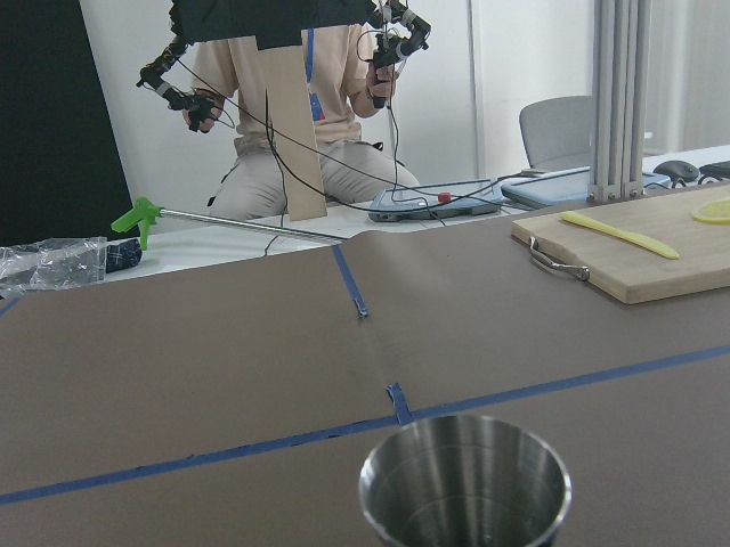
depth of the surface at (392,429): 0.33 meters
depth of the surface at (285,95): 1.21 meters
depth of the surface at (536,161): 2.27 meters
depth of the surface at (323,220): 1.26 meters
